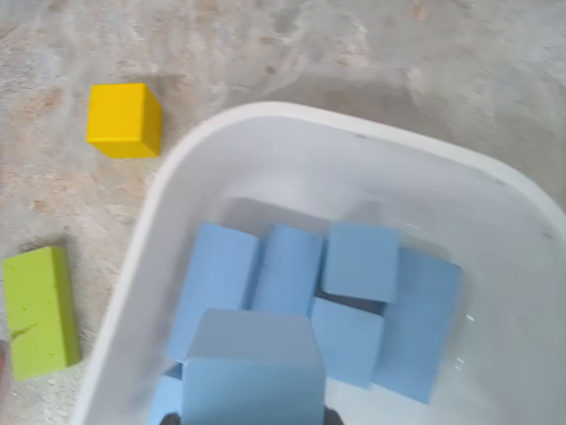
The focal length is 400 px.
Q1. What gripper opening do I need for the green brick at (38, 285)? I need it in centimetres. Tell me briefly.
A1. Looks like 3.5 centimetres.

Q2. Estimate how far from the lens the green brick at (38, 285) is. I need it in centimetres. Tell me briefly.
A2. Roughly 22.2 centimetres.

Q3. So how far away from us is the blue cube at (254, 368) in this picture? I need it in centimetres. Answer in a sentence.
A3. The blue cube at (254, 368) sits about 8.3 centimetres away.

